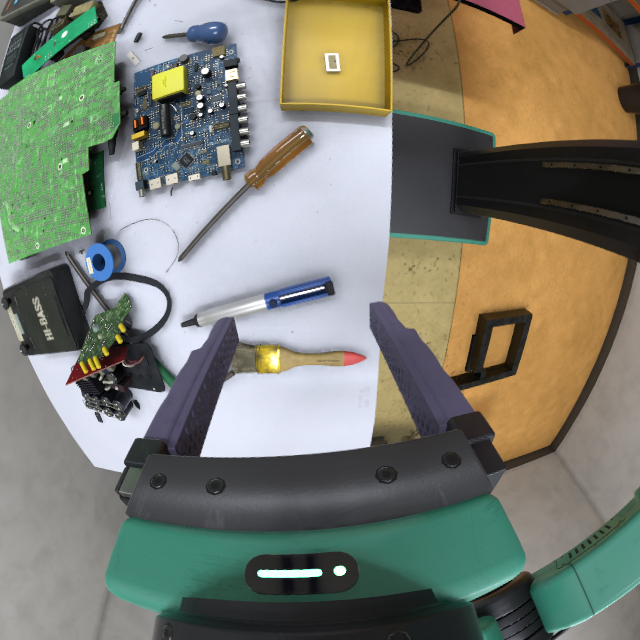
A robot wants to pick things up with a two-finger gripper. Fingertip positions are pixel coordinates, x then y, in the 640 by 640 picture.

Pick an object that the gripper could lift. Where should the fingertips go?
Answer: [[198, 57], [214, 19]]

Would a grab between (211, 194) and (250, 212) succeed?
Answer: Yes

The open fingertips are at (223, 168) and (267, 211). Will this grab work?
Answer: No

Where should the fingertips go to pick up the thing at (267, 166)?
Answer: [[248, 158], [277, 187]]

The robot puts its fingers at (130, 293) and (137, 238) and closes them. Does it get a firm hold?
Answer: No

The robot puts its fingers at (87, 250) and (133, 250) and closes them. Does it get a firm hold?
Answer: Yes

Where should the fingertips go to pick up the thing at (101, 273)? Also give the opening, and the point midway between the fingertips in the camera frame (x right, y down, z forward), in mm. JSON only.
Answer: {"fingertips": [[101, 232], [118, 282]], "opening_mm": 66, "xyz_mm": [-258, -76, 273]}

